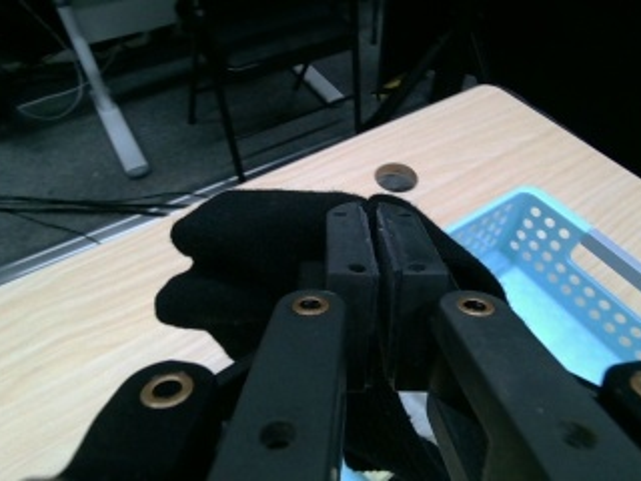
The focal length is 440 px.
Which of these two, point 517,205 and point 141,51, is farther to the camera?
point 141,51

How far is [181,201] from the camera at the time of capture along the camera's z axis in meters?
1.37

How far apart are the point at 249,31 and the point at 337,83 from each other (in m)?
0.61

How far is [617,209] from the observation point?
47.7 cm

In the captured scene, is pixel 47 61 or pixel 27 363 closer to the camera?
pixel 27 363

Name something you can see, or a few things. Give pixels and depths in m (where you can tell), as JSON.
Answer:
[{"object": "blue basket", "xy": [605, 301], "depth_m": 0.351}, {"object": "black sock", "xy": [255, 249]}]

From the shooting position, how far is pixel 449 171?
20.14 inches

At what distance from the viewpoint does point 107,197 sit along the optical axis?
138.3cm

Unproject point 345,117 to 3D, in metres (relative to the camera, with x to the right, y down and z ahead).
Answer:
(0.097, -0.466, 1.645)

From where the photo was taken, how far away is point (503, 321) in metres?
0.07

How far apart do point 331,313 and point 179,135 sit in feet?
5.33

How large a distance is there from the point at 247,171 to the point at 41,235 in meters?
0.63

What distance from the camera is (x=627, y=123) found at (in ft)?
2.82

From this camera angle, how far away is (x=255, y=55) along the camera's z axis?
1.13m

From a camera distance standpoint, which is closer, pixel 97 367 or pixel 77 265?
pixel 97 367

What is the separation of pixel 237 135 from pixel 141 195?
399 millimetres

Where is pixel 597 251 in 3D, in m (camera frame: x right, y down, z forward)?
(0.226, 0.009, 0.343)

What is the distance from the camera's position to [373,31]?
6.607ft
